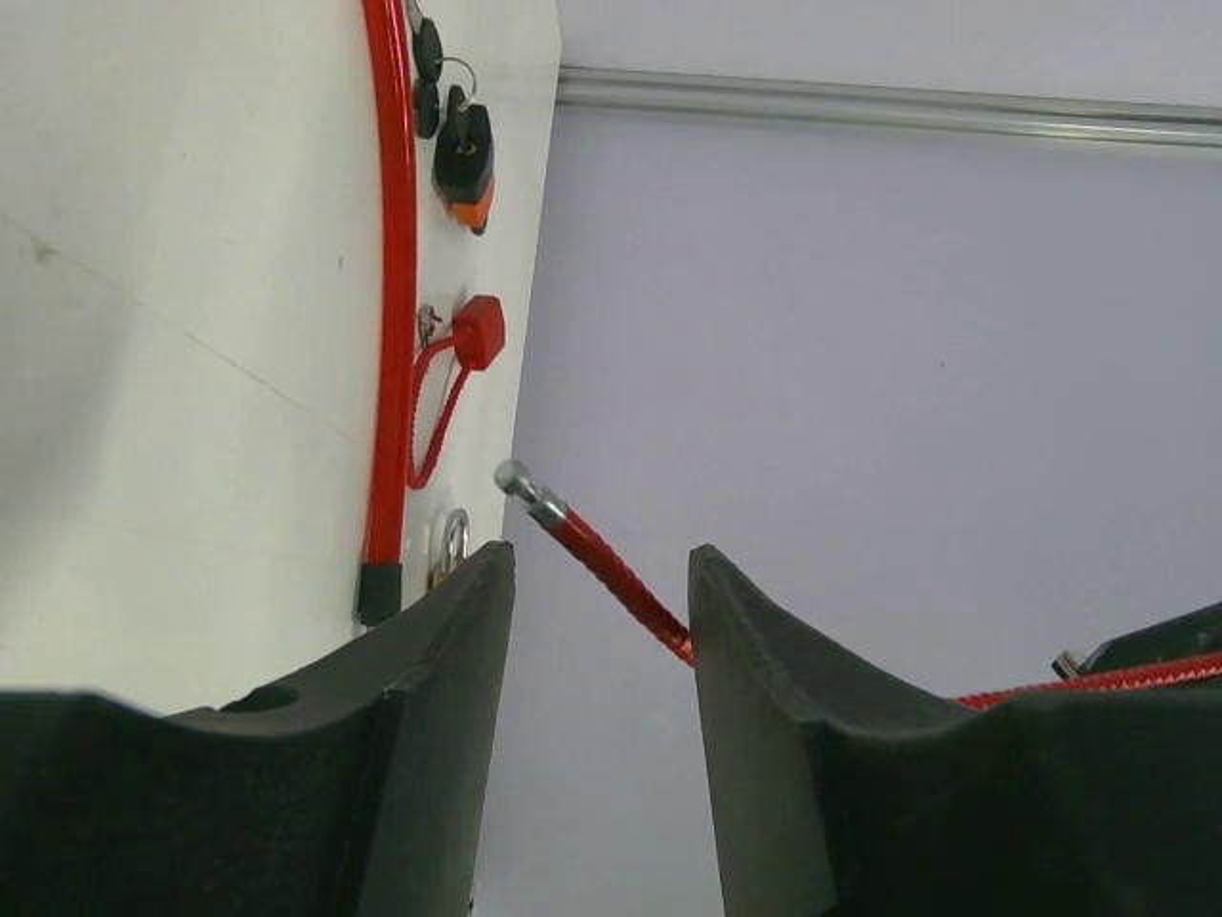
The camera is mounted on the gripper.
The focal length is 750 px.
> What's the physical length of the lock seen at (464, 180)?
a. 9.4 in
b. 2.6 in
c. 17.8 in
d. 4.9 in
b
